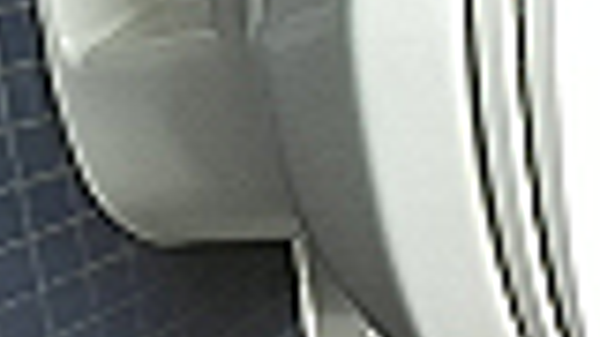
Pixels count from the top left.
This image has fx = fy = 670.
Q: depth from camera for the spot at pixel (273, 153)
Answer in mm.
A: approx. 502 mm
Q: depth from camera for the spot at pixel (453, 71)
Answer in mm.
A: approx. 302 mm
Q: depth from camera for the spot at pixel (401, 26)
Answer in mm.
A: approx. 304 mm
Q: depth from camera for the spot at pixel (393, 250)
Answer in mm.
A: approx. 347 mm
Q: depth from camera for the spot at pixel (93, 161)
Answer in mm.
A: approx. 612 mm
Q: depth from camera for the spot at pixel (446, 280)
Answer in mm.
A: approx. 346 mm
